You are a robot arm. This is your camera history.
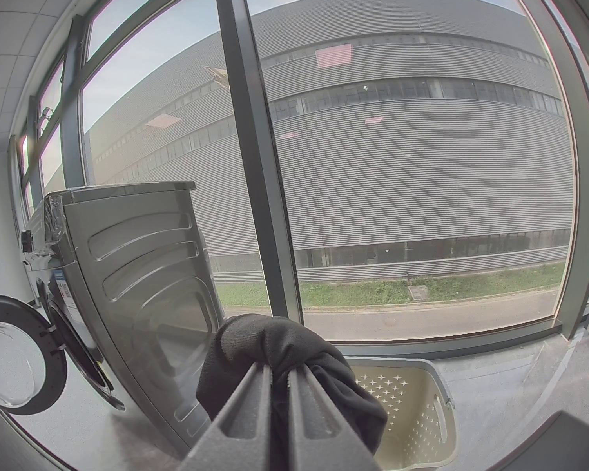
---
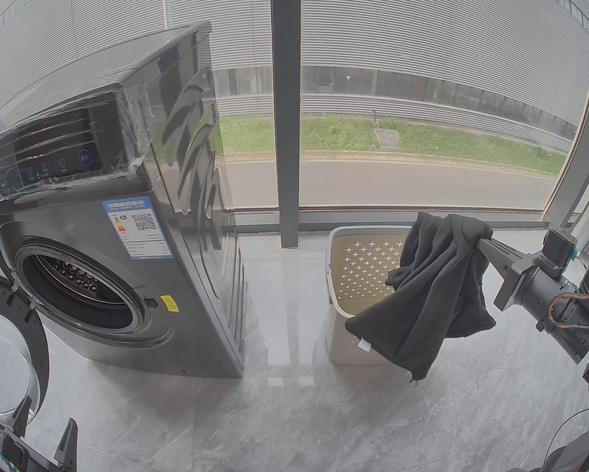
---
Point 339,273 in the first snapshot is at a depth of 79.7 cm.
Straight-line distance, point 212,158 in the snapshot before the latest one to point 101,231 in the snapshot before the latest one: 59.3 cm.
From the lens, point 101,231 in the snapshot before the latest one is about 27.9 cm away.
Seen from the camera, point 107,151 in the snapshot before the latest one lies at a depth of 93.2 cm.
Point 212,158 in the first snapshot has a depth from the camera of 78.2 cm.
